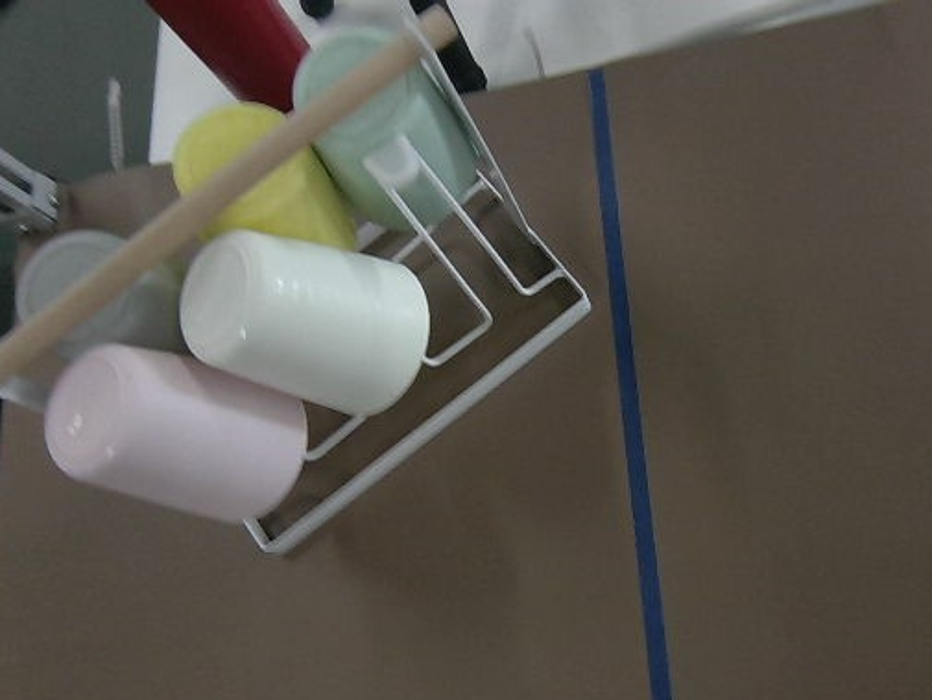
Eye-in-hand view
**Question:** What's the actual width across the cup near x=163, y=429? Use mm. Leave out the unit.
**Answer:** 53

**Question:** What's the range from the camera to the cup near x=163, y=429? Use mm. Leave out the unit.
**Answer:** 300

